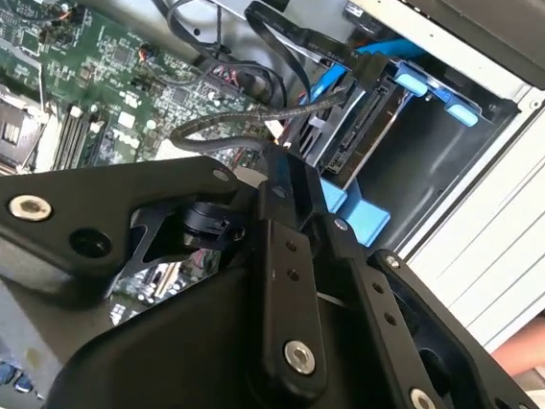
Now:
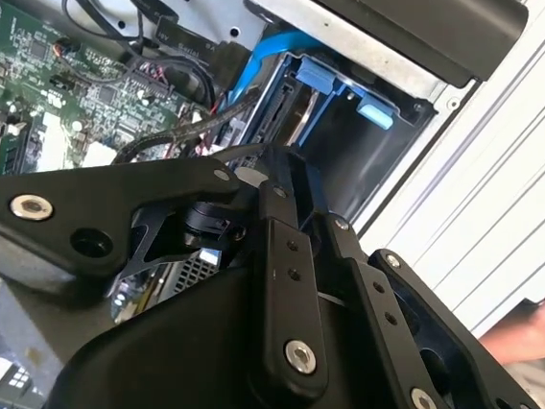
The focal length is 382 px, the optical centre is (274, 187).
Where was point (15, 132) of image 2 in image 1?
[96, 130]
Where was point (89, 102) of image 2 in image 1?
[163, 102]
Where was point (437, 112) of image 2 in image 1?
[520, 111]
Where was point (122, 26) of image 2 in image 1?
[197, 33]
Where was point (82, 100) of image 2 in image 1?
[156, 100]
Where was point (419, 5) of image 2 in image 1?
[514, 19]
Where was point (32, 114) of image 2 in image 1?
[109, 113]
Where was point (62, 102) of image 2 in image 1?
[138, 102]
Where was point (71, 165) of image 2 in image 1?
[141, 161]
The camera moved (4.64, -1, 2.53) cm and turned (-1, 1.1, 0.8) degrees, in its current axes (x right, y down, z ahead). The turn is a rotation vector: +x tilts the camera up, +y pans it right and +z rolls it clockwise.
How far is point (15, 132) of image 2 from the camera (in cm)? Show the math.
Same point in image 1: (96, 130)
Lens distortion: small
Without the rotation = (96, 130) rotated by (1, -1.1, -0.8) degrees = (86, 125)
Disparity in x = 86 - 15 = 71 px
Pixels from centre = 86 - 274 = -188 px
Depth = (focal length · move right - pixels from centre · move ahead) / disparity = (382 · 4.64 - (-188) · 2.53) / 71 = (1772.48 - (-475.64)) / 71 = 2248.12 / 71 = 31.7 cm
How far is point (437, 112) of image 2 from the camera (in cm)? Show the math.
Same point in image 1: (520, 111)
Lens distortion: small
Without the rotation = (520, 111) rotated by (1, -1.1, -0.8) degrees = (510, 102)
Disparity in x = 510 - 437 = 73 px
Pixels from centre = 510 - 274 = 236 px
Depth = (focal length · move right - pixels from centre · move ahead) / disparity = (382 · 4.64 - 236 · 2.53) / 73 = (1772.48 - 597.08) / 73 = 1175.4 / 73 = 16.1 cm
